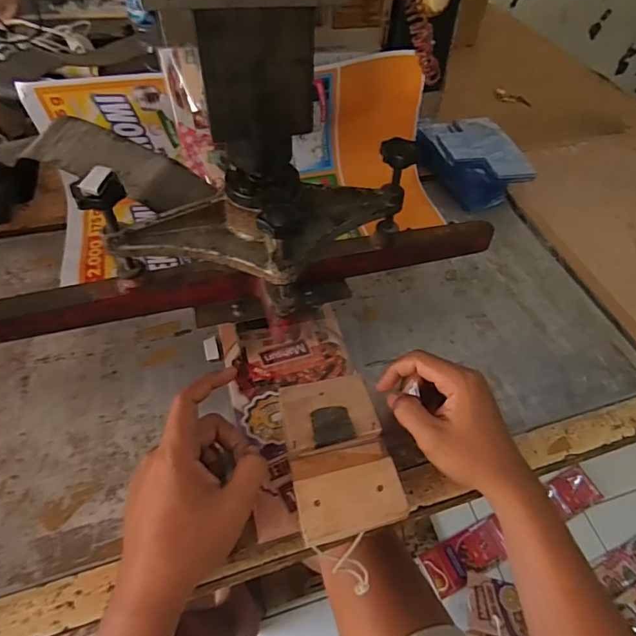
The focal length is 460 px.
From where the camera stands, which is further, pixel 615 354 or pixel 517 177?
pixel 517 177

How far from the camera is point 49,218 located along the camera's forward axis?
610 mm

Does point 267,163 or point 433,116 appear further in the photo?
point 433,116

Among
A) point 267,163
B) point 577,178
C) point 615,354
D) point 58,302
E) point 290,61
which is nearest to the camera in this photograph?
point 290,61

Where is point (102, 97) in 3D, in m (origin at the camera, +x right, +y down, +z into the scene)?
(-0.251, -0.259, 0.557)

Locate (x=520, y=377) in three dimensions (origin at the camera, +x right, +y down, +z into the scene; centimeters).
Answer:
(20.8, 6.1, 46.2)

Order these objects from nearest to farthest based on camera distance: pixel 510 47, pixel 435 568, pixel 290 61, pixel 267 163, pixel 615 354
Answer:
1. pixel 290 61
2. pixel 267 163
3. pixel 615 354
4. pixel 510 47
5. pixel 435 568

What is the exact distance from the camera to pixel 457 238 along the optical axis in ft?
1.533

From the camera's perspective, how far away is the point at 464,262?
57.2cm

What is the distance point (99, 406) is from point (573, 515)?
51.15 inches

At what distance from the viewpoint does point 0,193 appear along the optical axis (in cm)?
61.5

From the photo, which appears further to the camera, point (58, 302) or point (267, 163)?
point (58, 302)

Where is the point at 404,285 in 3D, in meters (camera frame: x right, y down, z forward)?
(0.104, -0.039, 0.543)

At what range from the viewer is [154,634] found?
30.7 centimetres

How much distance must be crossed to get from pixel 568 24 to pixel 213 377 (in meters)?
2.190

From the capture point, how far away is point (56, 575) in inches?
14.07

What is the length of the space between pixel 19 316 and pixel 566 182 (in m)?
0.708

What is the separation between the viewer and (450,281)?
0.552 meters

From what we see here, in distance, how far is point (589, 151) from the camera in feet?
2.421

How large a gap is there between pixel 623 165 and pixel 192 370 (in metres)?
0.722

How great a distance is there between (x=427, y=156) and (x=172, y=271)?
17.18 inches

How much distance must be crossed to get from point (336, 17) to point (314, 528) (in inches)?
20.88

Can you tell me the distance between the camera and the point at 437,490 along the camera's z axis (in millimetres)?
400
